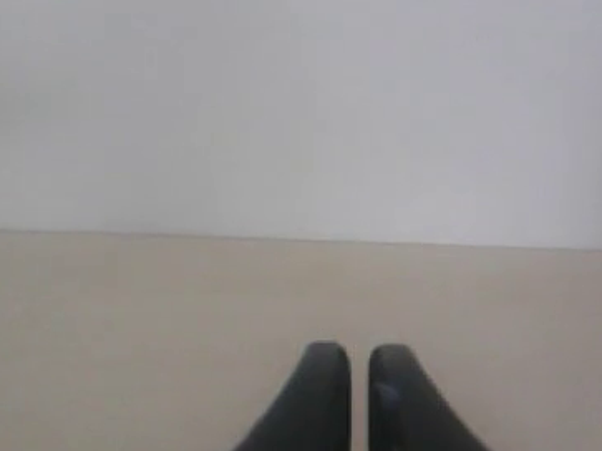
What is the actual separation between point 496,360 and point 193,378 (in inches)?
7.73

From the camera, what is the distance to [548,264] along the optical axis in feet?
2.135

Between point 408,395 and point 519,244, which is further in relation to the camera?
point 519,244

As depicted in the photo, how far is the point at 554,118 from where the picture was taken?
602mm

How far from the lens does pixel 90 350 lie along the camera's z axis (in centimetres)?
56.4

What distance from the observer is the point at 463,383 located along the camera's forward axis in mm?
507

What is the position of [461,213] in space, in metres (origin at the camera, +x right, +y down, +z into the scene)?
(0.130, -0.010, 0.649)

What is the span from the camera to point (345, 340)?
0.560m

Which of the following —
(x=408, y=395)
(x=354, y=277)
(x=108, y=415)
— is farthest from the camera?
(x=354, y=277)

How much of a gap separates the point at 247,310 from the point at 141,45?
0.217m

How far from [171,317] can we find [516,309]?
251mm

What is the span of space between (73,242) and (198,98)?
7.17 inches

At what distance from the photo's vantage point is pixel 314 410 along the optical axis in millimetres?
93

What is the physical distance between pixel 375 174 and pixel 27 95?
0.281 m

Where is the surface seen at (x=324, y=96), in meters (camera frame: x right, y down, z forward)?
(0.018, -0.098, 0.622)

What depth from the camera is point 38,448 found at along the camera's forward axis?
474mm

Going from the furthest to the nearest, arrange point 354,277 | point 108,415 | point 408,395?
point 354,277, point 108,415, point 408,395

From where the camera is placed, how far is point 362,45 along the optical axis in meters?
0.598

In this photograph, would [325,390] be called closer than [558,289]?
Yes

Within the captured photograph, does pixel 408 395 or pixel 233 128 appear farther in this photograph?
pixel 233 128

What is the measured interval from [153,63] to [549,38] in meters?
0.297

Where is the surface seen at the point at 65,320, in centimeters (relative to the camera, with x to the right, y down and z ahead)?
(-16.7, 6.8, 60.3)

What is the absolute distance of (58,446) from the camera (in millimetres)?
473
